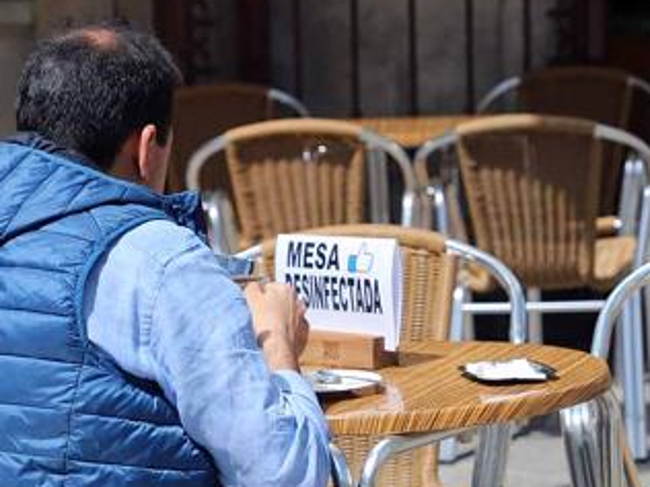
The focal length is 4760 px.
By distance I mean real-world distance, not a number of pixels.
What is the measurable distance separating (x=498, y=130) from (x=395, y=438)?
4613 mm

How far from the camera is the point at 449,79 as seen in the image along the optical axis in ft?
47.0

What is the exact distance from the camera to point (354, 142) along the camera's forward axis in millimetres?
11288

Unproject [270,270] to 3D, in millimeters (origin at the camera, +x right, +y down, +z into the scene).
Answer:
(-93, 46, 8134)

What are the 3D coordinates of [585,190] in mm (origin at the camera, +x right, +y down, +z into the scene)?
(602, -124, 11019)

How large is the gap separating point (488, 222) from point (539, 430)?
1.01 meters

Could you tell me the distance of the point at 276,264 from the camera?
22.8 feet

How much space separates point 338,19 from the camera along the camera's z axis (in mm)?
14302

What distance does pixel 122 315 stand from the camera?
5.31 meters

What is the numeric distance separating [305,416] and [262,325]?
1.39 ft

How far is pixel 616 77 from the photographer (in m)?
13.7

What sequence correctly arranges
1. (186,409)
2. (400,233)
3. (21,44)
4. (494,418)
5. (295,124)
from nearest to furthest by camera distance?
(186,409) < (494,418) < (400,233) < (295,124) < (21,44)

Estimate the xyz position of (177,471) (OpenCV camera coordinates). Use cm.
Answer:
(-17, 26, 535)

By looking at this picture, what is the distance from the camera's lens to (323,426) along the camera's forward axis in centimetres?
556

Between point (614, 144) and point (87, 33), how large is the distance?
24.2ft

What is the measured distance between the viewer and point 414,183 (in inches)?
451

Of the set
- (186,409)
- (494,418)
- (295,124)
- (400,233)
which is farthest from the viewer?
(295,124)

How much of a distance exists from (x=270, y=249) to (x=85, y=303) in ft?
9.06

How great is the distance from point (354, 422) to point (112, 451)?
945 millimetres

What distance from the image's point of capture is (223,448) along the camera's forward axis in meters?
5.34

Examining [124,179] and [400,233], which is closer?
[124,179]

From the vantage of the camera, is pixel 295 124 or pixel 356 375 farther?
pixel 295 124
